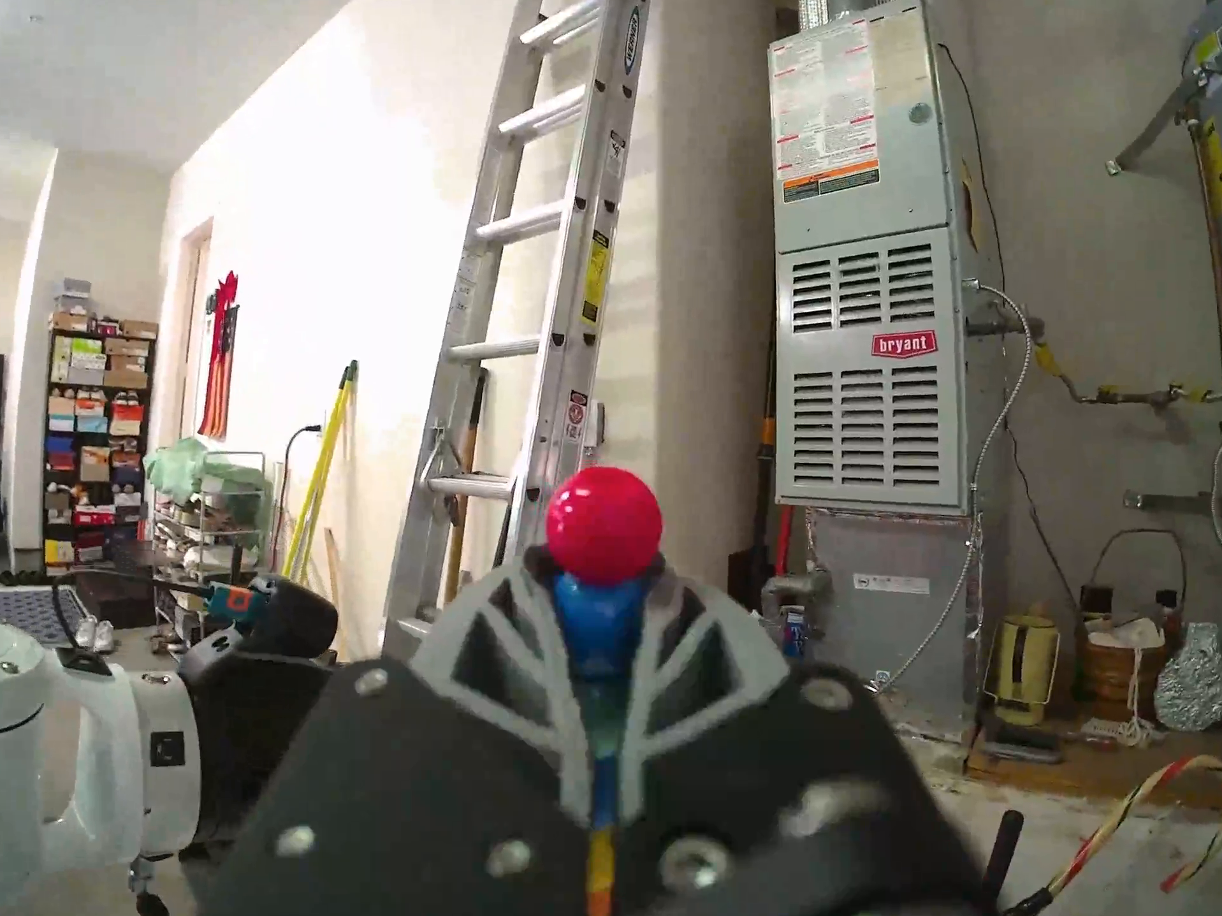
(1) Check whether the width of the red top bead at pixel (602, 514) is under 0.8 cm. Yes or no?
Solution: no
